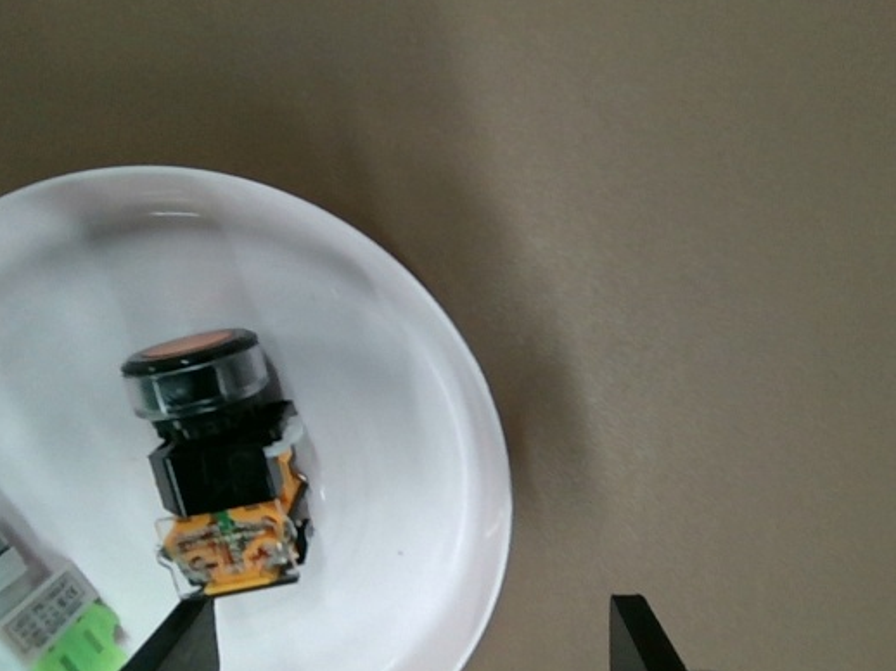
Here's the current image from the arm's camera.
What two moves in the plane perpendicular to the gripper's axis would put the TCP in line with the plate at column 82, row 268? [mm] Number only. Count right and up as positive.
-94, 84
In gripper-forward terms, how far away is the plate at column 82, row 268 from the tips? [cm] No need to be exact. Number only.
3
